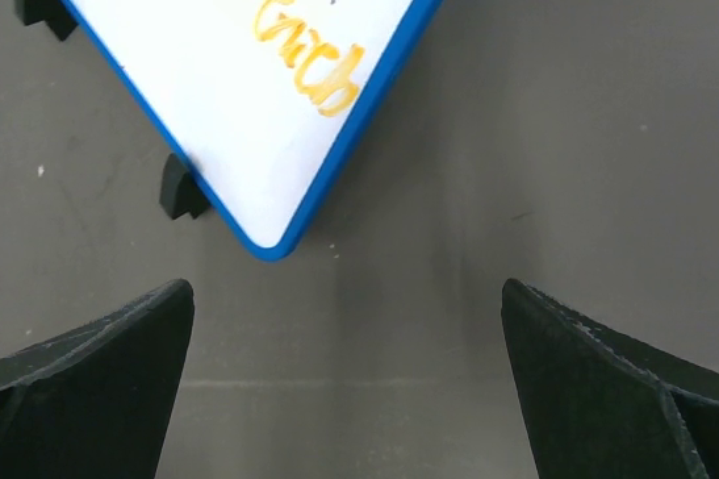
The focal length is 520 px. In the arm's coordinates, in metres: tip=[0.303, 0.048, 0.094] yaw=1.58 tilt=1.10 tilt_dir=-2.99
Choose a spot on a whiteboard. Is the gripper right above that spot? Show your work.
Whiteboard: pixel (259, 24)
Spot straight below the gripper: (401, 304)
Gap right in the image ≈ -0.032 m
Gap up in the image ≈ 0.091 m
Image right, in the arm's axes = (cos(yaw), sin(yaw)) = (cos(1.58), sin(1.58)) = (-0.009, 1.000)
Image up, in the arm's axes = (-sin(yaw), cos(yaw)) = (-1.000, -0.009)
Move = gap right × image right + gap up × image up = -0.032 × (-0.009, 1.000) + 0.091 × (-1.000, -0.009) = (-0.091, -0.033) m
Target = tip + move = (0.303, 0.048) + (-0.091, -0.033) = (0.212, 0.015) m
Distance to move = √((-0.091)² + (-0.033)²) = 0.097 m
Lined up (within 0.02 m)? 0.097 ≥ 0.02, so no
